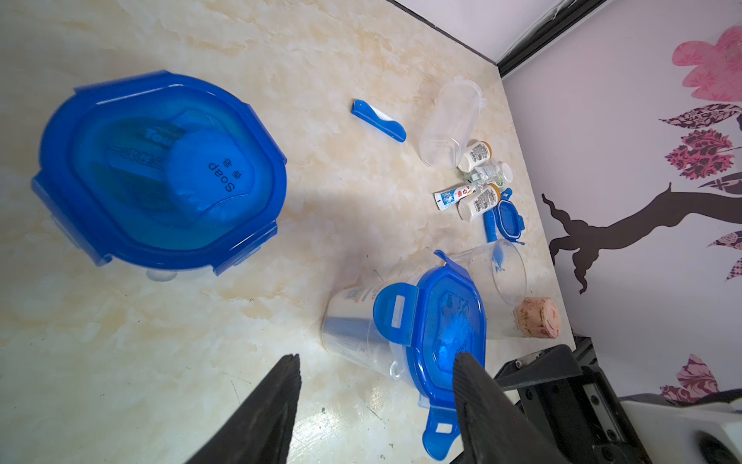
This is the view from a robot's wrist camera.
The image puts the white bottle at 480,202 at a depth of 47.0 cm.
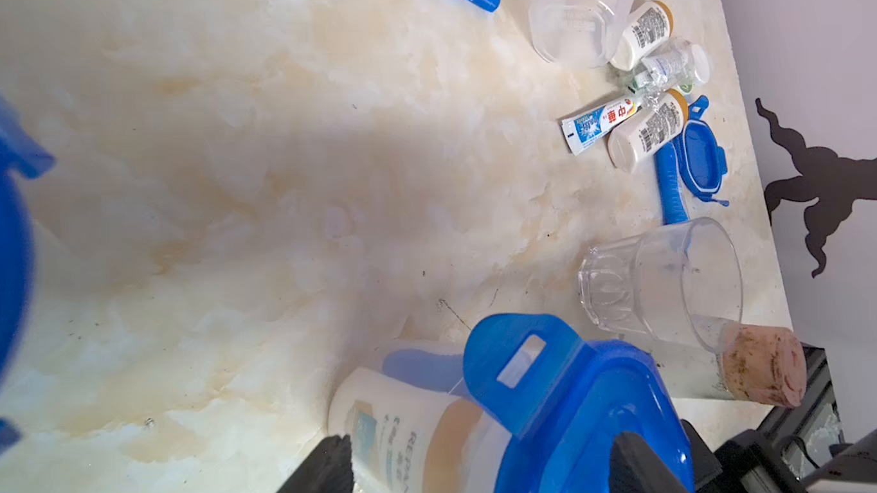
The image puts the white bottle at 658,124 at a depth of 40.0 cm.
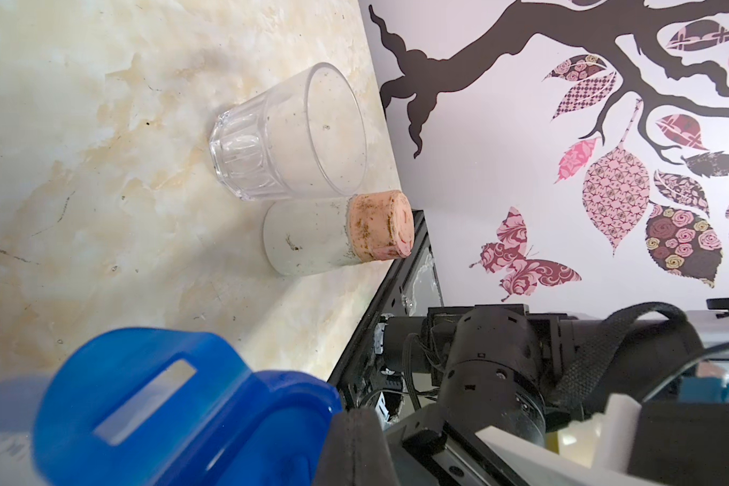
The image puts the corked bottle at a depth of 27.6 cm.
